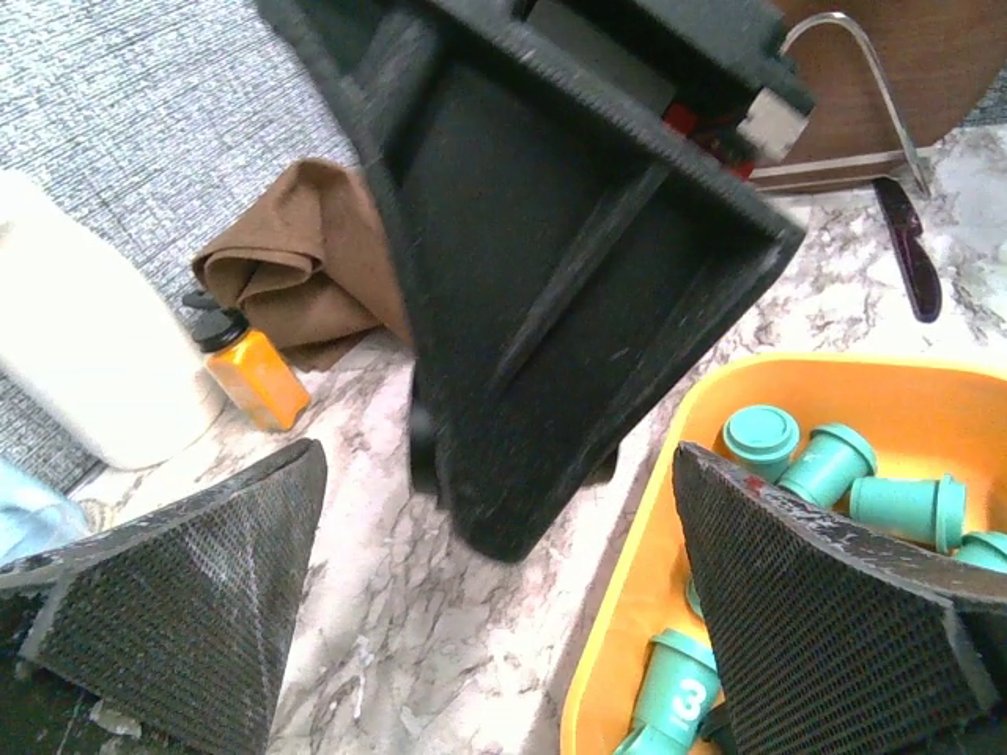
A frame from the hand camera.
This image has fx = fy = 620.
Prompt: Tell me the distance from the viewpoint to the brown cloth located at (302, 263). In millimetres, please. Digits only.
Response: 476

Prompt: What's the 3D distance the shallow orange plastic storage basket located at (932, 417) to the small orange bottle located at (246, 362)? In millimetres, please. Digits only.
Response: 454

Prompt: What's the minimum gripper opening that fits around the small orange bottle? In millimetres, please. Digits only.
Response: 51

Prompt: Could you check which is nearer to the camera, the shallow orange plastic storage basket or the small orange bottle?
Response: shallow orange plastic storage basket

